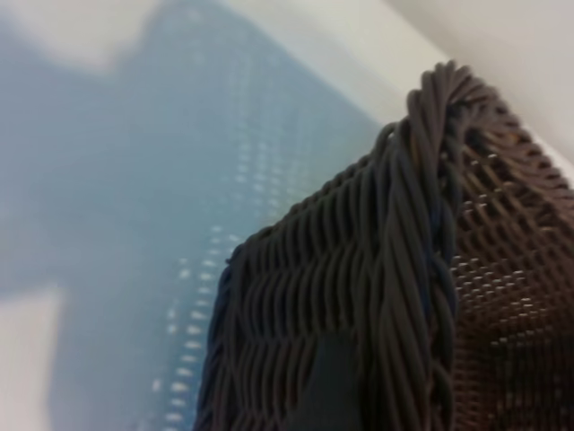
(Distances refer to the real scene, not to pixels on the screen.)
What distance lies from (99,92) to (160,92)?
0.03m

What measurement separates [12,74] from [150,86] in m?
0.05

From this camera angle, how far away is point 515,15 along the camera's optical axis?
288 millimetres

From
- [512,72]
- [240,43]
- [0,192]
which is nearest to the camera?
[0,192]

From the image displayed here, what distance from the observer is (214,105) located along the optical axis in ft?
0.69

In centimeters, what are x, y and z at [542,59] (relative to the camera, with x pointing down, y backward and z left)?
(-9.7, -31.4, -16.8)

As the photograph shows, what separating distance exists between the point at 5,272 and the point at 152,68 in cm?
9.5

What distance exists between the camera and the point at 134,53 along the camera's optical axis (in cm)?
18.9

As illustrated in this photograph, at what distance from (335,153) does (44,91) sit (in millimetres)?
141

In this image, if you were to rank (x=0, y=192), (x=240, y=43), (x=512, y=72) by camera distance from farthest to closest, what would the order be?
(x=512, y=72) > (x=240, y=43) > (x=0, y=192)

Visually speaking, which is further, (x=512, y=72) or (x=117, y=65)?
(x=512, y=72)

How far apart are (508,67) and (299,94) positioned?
17.7 cm

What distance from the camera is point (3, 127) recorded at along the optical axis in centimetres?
15.8

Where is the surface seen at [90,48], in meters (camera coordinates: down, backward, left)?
(-0.059, -0.178, 0.077)

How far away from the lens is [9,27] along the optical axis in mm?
162

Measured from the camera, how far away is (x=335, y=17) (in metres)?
0.26

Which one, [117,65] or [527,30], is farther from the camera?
[527,30]

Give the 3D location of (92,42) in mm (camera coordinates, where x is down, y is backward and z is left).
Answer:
(-62, -179, 77)

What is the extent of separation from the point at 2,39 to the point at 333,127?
153 millimetres

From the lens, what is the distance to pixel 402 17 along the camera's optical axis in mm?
289

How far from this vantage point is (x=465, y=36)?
0.31 metres

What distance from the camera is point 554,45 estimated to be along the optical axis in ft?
0.99

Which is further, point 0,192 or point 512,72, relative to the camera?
point 512,72
